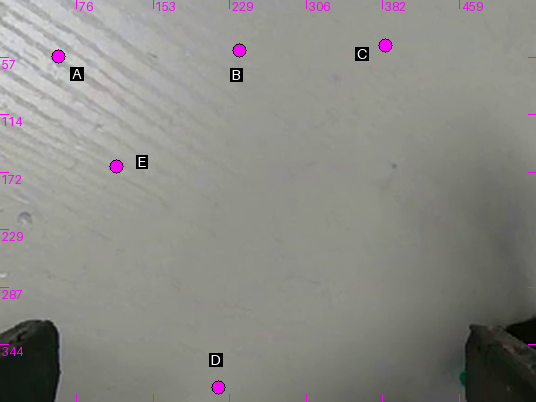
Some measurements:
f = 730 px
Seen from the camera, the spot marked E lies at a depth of 224 millimetres.
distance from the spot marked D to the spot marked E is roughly 85 millimetres
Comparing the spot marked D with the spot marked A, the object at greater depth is the spot marked D.
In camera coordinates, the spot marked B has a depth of 248 millimetres.
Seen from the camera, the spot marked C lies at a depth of 287 millimetres.
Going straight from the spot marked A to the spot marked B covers 62 millimetres.
